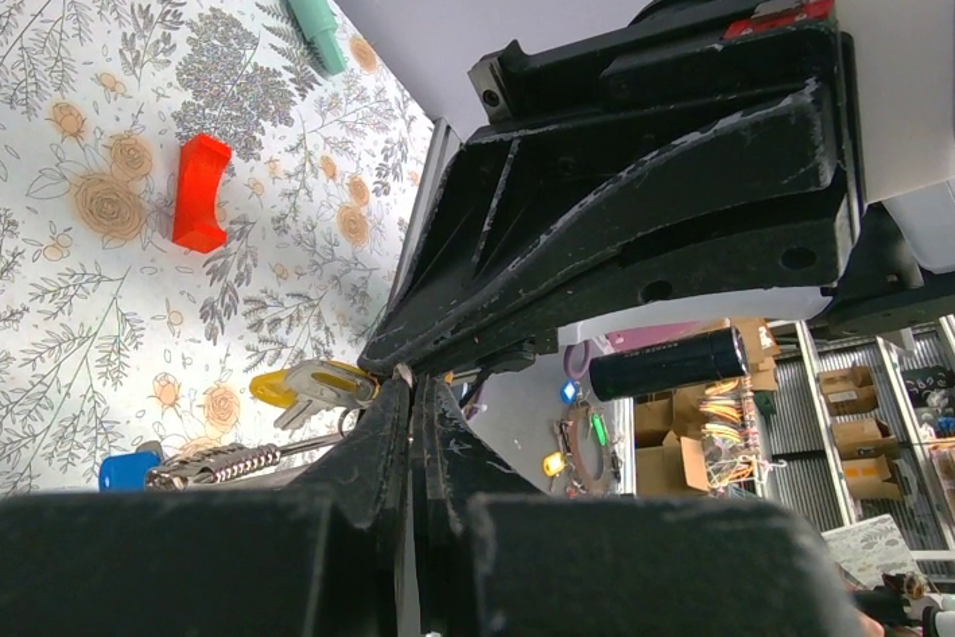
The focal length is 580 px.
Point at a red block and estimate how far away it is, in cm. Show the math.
Location: (200, 233)
Edge pixels: (198, 250), (205, 135)
Apparent size = √((205 - 198)² + (250 - 135)²) = 115 px
True size ≈ 8.0 cm
Distance from the camera = focal length × true size / apparent size = 580 × 8.0 / 115 = 40.3 cm
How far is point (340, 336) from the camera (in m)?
0.48
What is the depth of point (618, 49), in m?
0.15
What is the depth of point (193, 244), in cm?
38.5
